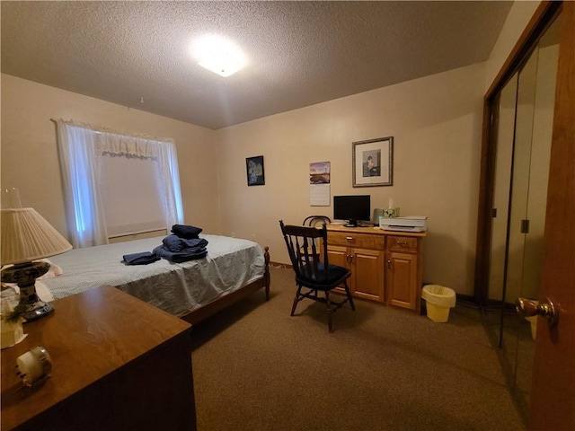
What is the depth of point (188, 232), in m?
2.238
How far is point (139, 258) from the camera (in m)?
1.882
